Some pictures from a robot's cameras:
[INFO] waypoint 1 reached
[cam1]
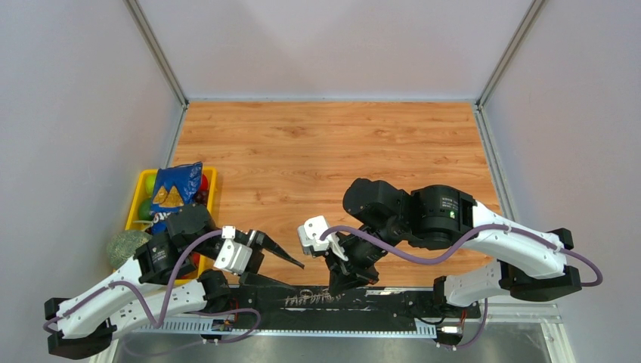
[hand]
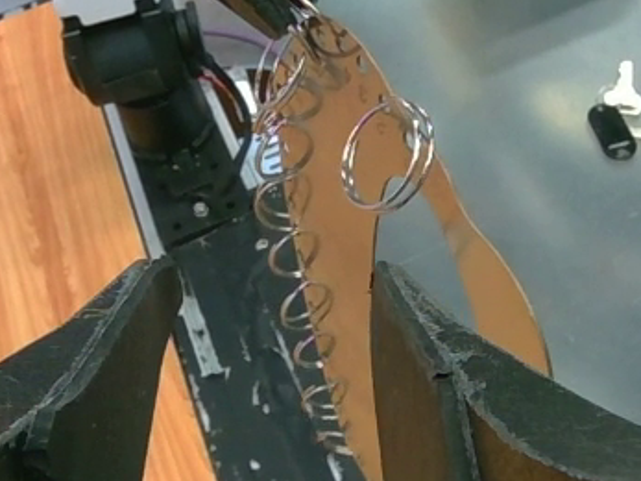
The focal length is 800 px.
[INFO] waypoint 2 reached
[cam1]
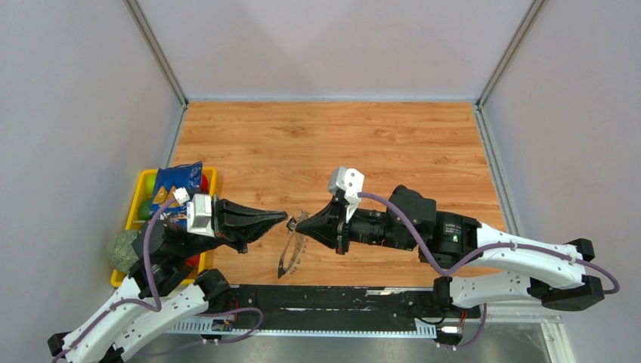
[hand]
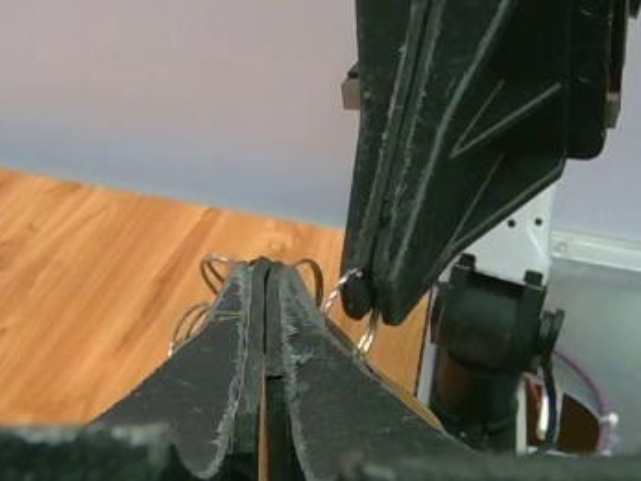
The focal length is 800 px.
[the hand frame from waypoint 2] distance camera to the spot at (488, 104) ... 192 mm
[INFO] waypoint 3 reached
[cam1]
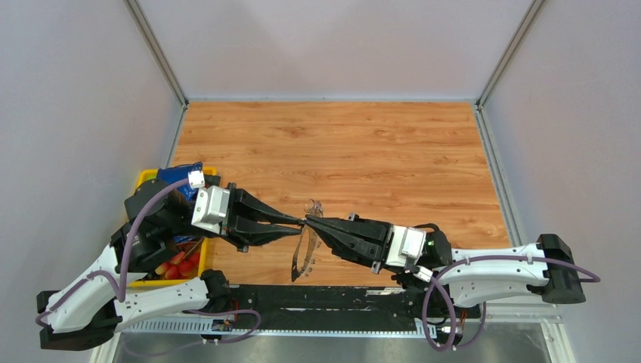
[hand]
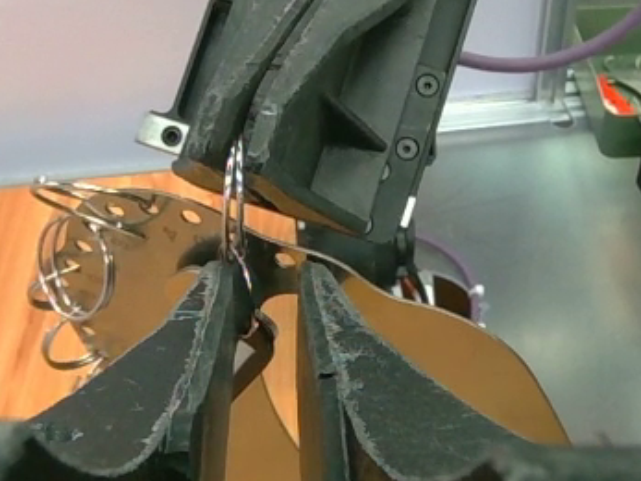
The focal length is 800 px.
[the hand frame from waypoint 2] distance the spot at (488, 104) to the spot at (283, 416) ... 128 mm
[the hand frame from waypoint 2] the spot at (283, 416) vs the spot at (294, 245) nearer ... The spot at (283, 416)
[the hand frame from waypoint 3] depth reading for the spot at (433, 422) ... 83 mm
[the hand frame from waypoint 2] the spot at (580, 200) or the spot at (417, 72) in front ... The spot at (417, 72)
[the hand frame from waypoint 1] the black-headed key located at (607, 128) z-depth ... 561 mm
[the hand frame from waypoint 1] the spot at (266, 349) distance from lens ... 505 mm
